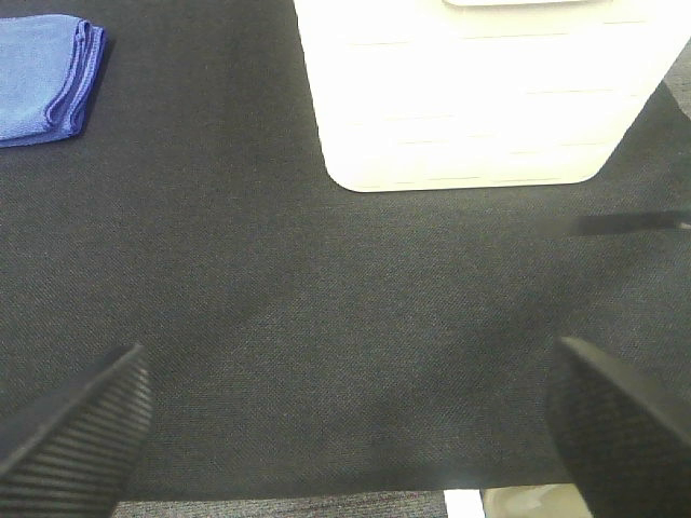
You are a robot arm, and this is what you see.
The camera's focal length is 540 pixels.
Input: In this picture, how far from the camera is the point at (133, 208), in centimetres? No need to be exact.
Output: Approximately 39 cm.
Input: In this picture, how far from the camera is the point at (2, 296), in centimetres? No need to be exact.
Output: Approximately 35 cm.
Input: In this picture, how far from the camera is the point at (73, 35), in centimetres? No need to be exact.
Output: Approximately 49 cm.
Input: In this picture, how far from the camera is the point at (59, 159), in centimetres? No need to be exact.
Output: Approximately 42 cm.
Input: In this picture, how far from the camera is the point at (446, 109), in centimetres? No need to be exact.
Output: Approximately 32 cm.
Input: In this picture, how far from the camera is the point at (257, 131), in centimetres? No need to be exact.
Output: Approximately 43 cm.
